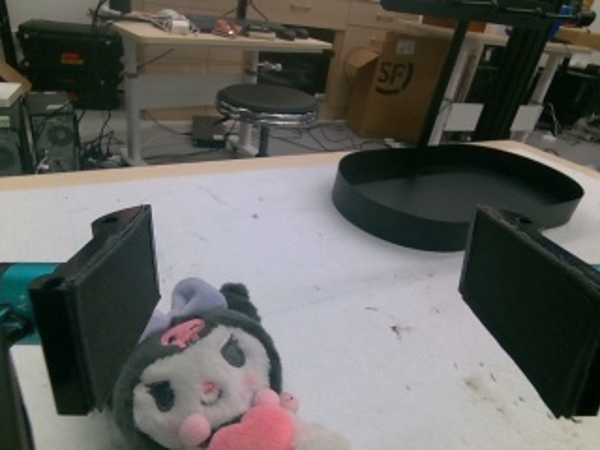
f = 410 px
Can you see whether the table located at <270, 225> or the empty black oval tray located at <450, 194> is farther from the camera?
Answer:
The empty black oval tray
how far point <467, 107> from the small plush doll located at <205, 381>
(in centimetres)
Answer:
Roughly 232 centimetres
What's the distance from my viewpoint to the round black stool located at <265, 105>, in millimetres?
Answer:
Roughly 1111 millimetres
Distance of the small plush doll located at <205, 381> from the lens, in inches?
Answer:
Roughly 6 inches
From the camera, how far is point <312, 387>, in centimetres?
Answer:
Roughly 21 centimetres
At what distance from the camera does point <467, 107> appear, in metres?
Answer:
Roughly 2.17 metres
